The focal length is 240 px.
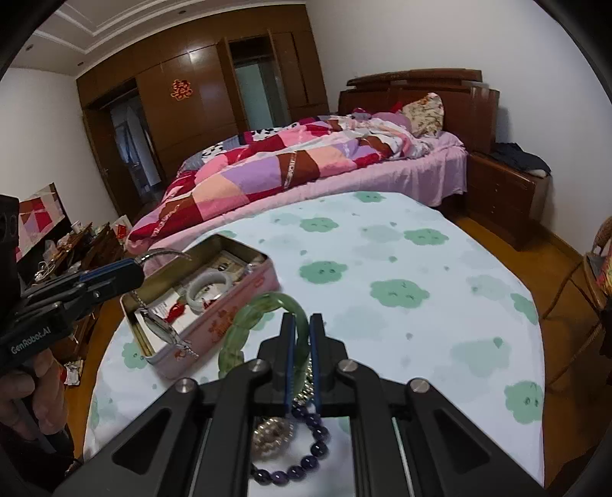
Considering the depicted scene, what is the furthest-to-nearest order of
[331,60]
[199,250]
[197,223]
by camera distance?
[331,60]
[197,223]
[199,250]

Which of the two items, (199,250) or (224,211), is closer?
(199,250)

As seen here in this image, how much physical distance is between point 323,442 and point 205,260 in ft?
1.097

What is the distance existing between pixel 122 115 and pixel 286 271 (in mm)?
4856

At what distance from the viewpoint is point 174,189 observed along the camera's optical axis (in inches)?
49.86

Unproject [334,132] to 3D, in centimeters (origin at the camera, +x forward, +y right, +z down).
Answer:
(127.7, 22.2, -78.8)

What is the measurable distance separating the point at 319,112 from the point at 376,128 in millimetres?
2337

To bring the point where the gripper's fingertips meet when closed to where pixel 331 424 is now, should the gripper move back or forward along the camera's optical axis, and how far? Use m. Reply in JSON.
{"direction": "forward", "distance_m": 0.033}

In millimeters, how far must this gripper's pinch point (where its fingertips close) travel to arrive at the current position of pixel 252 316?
29

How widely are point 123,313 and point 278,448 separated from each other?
165.4 cm

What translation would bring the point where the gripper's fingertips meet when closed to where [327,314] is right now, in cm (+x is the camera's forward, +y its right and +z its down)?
(13.3, 3.2, 2.5)

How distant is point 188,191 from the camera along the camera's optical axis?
3.502ft

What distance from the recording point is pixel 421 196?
3.735ft

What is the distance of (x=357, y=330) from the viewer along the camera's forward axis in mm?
236

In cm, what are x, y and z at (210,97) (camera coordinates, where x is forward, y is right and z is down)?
(249.0, -121.7, -226.3)

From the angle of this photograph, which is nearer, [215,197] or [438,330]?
[438,330]

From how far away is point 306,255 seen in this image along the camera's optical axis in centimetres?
35.6

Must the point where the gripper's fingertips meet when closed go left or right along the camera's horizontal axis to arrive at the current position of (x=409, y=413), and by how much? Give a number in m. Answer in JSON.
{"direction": "right", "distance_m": 0.035}

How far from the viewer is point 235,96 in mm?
2468

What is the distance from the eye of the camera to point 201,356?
0.243 metres

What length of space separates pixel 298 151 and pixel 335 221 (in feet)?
2.710

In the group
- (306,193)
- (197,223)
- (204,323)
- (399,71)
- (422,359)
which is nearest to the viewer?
(422,359)

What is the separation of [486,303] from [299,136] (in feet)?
4.344

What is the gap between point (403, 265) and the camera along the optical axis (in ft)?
0.952

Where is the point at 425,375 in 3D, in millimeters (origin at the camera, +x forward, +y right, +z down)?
(173, 116, 105)

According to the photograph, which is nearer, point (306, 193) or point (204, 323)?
point (204, 323)

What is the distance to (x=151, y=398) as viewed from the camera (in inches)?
7.72
